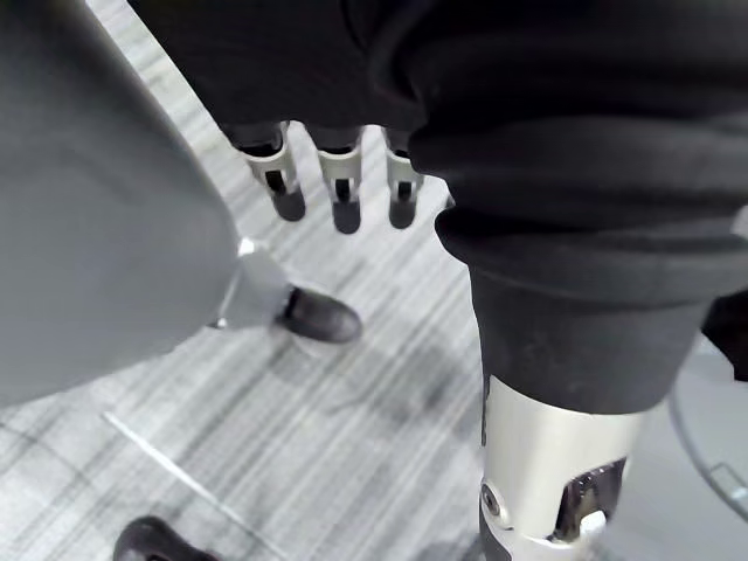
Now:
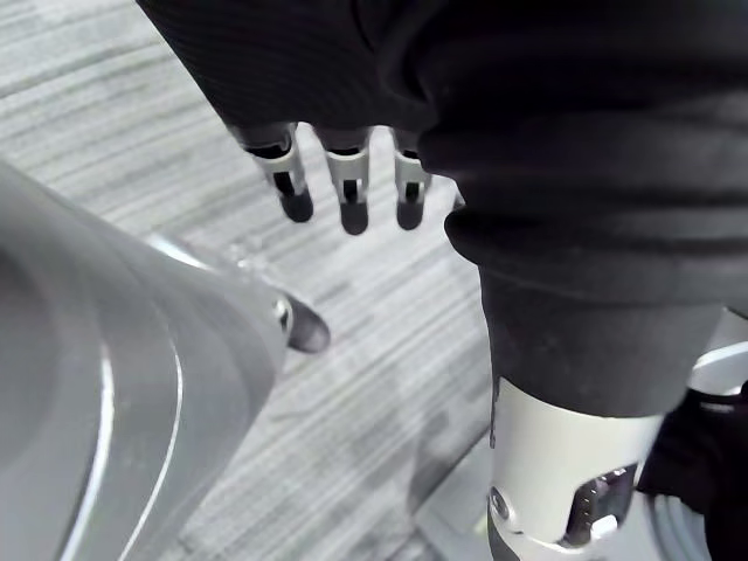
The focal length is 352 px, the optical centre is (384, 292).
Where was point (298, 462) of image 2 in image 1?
[365, 448]
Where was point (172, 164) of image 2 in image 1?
hidden
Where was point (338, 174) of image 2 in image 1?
moved
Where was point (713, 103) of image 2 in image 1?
on the gripper
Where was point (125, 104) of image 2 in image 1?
hidden
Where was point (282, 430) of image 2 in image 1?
[340, 422]
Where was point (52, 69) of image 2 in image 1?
hidden
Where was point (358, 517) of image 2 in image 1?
[440, 490]
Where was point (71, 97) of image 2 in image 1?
hidden
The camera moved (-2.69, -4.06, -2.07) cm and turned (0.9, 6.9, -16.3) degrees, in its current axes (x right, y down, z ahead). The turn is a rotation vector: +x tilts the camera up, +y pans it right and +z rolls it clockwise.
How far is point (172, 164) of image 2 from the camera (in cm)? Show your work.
In image 1: hidden, so can't triangulate
Estimated depth ≈ 50.2 cm
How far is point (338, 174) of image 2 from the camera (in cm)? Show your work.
In image 1: it moved, so can't triangulate
Estimated depth ≈ 16.1 cm
